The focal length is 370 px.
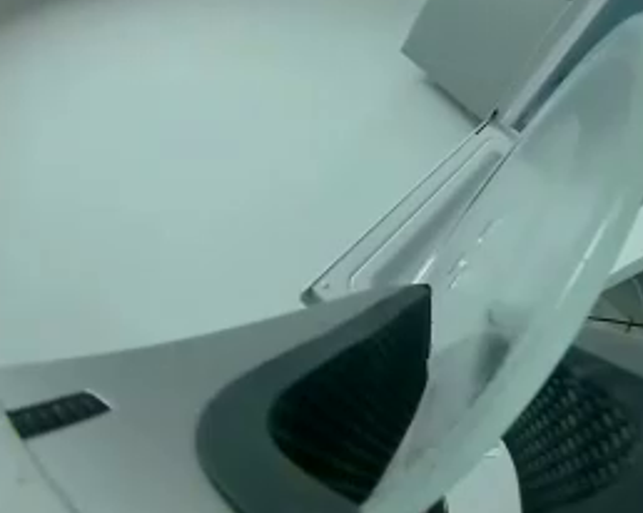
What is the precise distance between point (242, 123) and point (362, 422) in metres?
1.098

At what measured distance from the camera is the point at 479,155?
473 mm

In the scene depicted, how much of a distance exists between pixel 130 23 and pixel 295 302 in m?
1.094

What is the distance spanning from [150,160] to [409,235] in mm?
831

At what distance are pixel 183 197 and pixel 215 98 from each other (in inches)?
13.26

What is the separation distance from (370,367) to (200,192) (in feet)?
3.189

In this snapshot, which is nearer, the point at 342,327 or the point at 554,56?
the point at 342,327

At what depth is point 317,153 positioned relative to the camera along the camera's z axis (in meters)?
1.079

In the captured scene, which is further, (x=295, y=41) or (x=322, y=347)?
(x=295, y=41)

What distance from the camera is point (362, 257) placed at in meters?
0.414

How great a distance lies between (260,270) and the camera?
94.5 centimetres

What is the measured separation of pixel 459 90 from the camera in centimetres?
110.5

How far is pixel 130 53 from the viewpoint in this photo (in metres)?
1.142

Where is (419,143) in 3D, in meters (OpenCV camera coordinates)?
(0.294, -0.344, 1.125)

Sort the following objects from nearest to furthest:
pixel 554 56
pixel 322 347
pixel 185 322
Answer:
pixel 322 347
pixel 554 56
pixel 185 322

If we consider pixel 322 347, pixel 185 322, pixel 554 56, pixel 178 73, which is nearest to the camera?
pixel 322 347

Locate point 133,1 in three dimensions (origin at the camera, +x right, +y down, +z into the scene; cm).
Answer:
(-77.4, -84.4, 123.7)

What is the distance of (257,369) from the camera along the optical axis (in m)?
0.082

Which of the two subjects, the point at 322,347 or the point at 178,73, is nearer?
the point at 322,347

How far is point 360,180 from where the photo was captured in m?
1.057

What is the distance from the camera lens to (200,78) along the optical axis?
1.138 metres

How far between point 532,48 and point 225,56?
989 millimetres

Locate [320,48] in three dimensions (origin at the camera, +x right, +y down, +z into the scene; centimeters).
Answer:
(-4.5, -71.9, 124.6)
